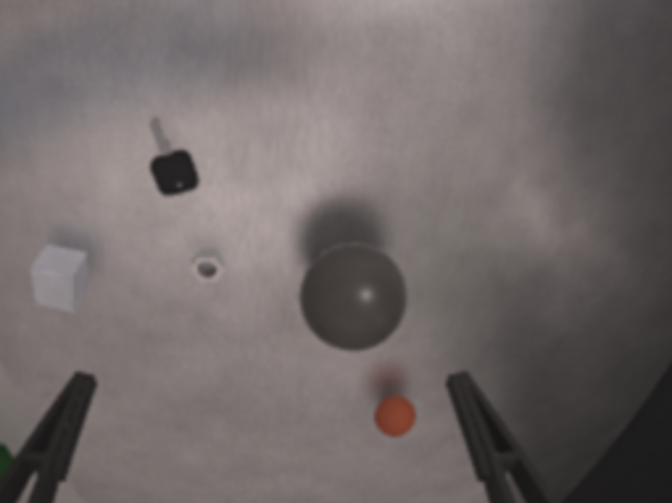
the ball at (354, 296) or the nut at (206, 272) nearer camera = the ball
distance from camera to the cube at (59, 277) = 25.4 cm
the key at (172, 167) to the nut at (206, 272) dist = 7.7 cm
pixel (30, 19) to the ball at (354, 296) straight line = 24.3 cm
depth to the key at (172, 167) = 25.4 cm
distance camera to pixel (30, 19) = 19.4 cm
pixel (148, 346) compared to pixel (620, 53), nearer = pixel (620, 53)
